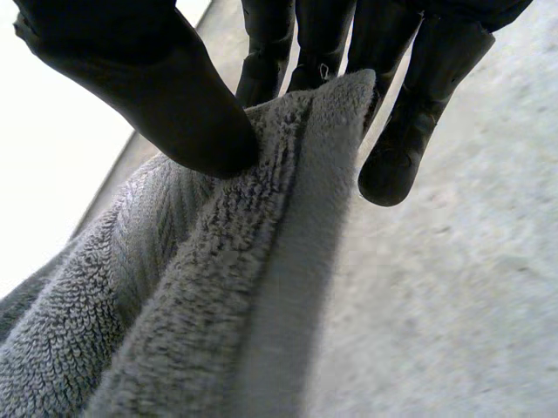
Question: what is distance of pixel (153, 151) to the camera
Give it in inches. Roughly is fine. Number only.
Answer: 34

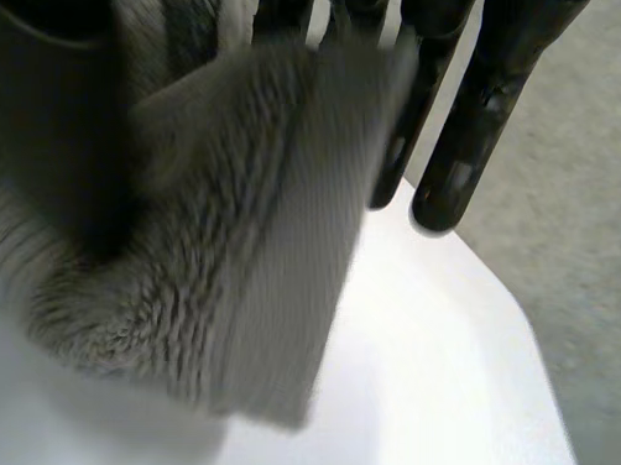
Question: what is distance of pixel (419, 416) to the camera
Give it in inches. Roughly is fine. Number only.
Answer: 10

